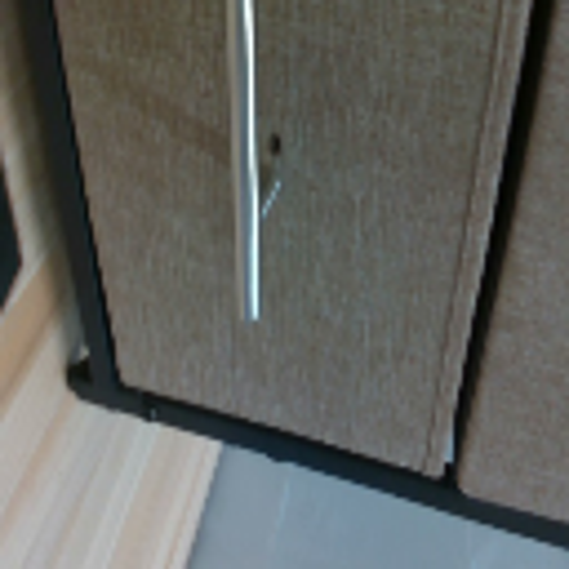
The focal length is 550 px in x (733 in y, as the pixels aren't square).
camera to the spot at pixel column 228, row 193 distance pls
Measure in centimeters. 25.5cm.
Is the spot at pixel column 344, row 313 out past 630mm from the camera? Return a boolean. False
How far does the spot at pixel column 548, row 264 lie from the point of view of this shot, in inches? 9.1in.
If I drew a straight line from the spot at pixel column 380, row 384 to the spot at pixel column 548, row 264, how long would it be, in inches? 3.6in.
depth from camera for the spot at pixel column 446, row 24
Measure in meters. 0.201m.
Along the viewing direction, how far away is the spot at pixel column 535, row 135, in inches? 8.3in.
